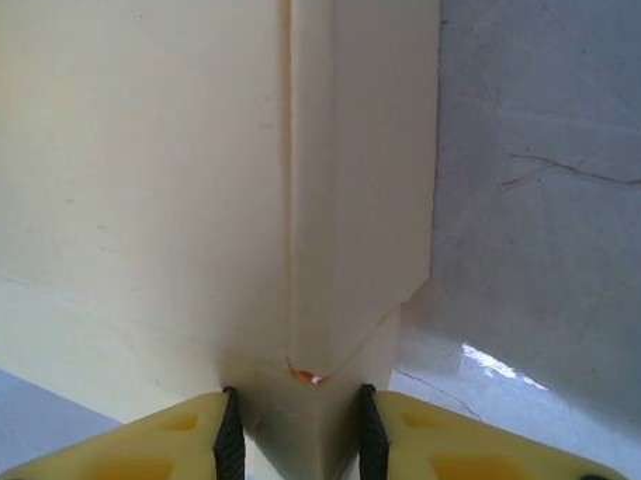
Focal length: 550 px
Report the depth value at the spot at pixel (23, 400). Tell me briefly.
It's about 20.8 centimeters away.
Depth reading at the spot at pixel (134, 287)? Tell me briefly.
Approximately 9.8 centimeters.
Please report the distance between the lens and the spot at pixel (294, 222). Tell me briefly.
Somewhere near 7.6 centimeters.
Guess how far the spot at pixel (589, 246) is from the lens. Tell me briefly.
Approximately 9.2 centimeters.
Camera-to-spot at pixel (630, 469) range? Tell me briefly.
Maybe 9.9 centimeters.
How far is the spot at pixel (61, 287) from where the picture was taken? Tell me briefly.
11.1 centimeters or so.
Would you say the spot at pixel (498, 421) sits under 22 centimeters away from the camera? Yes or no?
yes
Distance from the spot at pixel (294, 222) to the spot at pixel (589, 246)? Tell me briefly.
About 5.0 centimeters, straight-line.
